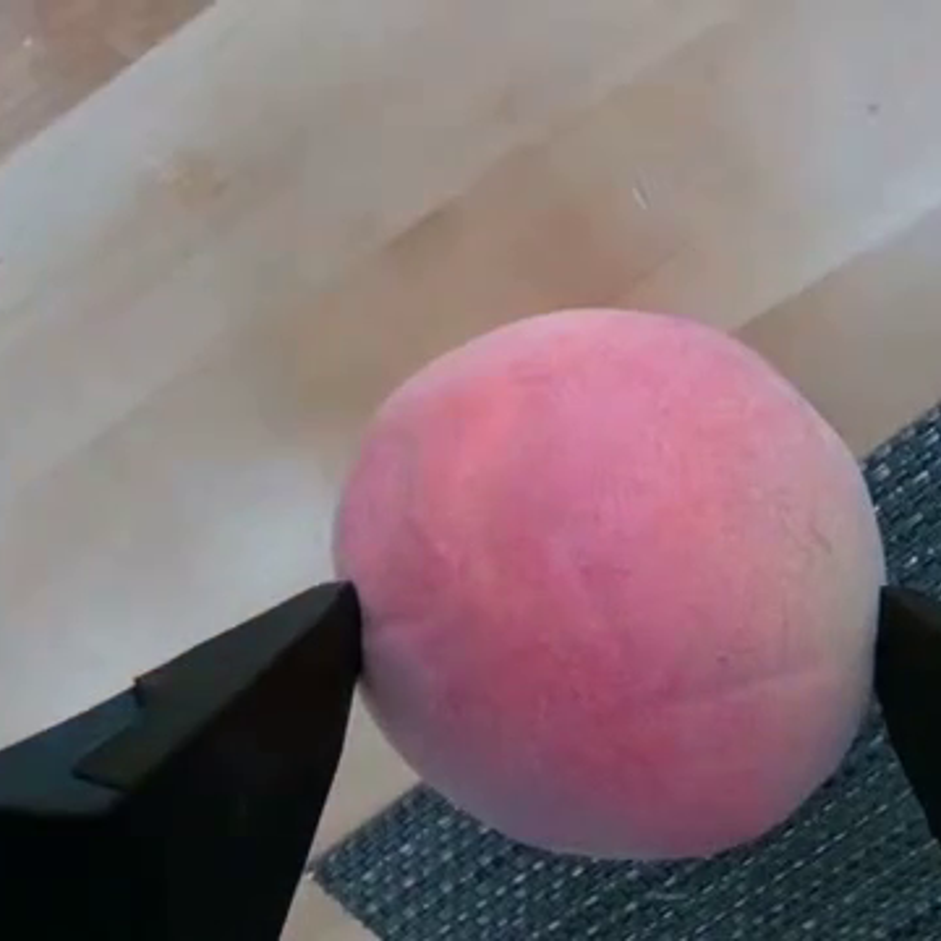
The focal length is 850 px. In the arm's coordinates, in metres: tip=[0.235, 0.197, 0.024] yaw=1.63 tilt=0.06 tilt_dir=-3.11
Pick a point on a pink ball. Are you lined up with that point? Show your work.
Pink ball: at (610, 581)
Going straight down, the gripper lands at: (632, 624)
Gap right in the picture ≈ -0.003 m
Gap up in the picture ≈ 0.011 m
Picture right, in the arm's axes = (cos(yaw), sin(yaw)) = (cos(1.63), sin(1.63)) = (-0.059, 0.998)
Picture up, in the arm's axes = (-sin(yaw), cos(yaw)) = (-0.998, -0.059)
Move = gap right × picture right + gap up × picture up = -0.003 × (-0.059, 0.998) + 0.011 × (-0.998, -0.059) = (-0.011, -0.004) m
Goal = tip + move = (0.235, 0.197) + (-0.011, -0.004) = (0.224, 0.193) m
Length of the move = √((-0.011)² + (-0.004)²) = 0.012 m
Lined up (within 0.02 m)? 0.012 < 0.02, so yes
